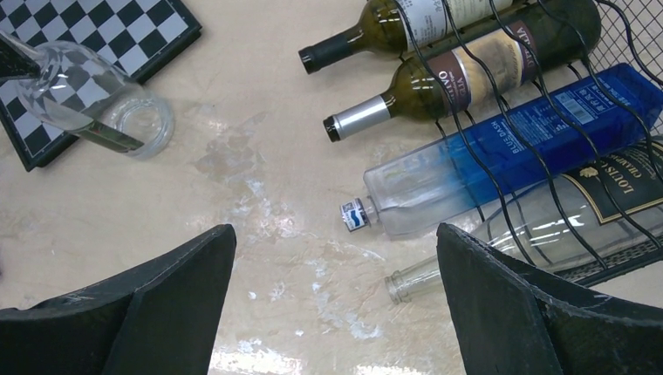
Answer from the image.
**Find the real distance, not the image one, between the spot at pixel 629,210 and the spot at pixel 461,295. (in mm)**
It's about 293 mm.

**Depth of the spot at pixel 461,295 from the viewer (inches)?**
About 3.9 in from the camera.

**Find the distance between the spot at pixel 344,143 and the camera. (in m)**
0.464 m, roughly.

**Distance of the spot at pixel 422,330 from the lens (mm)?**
Roughly 400 mm.

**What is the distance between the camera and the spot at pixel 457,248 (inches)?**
Close to 4.4 in.

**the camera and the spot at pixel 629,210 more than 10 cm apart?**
yes

